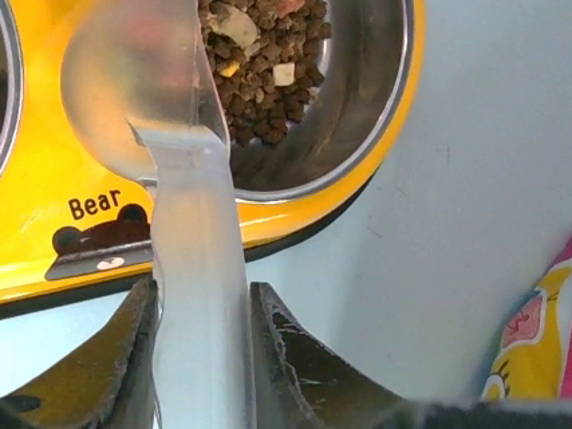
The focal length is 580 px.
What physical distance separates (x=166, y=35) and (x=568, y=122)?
0.334 m

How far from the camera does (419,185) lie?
1.152 ft

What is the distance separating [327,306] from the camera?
33.5 cm

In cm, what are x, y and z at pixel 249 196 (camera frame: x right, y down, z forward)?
(-1.6, -0.7, 24.1)

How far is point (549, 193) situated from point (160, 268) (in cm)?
34.7

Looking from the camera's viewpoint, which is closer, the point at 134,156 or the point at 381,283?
the point at 134,156

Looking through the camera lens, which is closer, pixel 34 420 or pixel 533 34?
pixel 34 420

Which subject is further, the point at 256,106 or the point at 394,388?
the point at 394,388

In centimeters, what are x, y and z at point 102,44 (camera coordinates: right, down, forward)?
(-5.0, -4.6, 15.3)

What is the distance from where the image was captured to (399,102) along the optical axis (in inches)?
10.59

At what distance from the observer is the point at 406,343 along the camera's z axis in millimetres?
372

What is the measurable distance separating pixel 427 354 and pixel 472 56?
7.32 inches

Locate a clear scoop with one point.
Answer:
[145,75]

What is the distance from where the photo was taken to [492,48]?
35.8cm

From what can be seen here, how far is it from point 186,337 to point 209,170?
44mm

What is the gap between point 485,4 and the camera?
1.145ft

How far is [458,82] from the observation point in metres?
0.351

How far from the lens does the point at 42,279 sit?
0.207 m
